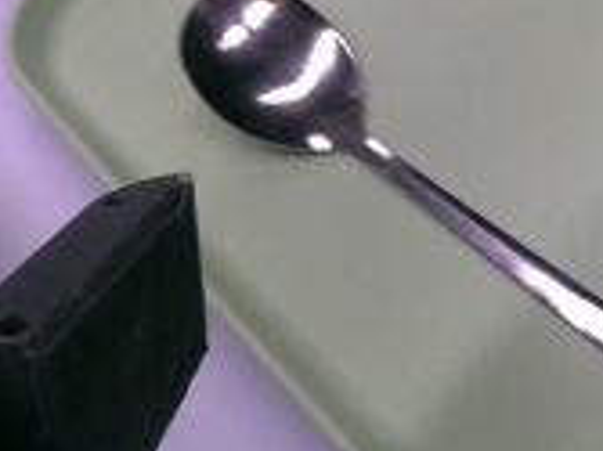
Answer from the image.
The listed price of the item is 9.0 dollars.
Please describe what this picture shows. A shiny metal spoon rests on a pale green tray on a light purple surface, with a black gripper finger visible at the lower left.
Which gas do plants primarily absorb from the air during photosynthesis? Plants primarily absorb carbon dioxide during photosynthesis.
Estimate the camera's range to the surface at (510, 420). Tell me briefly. Approximately 5.8 inches.
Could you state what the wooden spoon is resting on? The spoon is metal, not wooden.
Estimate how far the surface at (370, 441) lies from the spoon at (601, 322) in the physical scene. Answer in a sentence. That's roughly 2.0 inches.
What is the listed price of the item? 9.0 dollars.
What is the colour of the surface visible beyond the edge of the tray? Light purple.
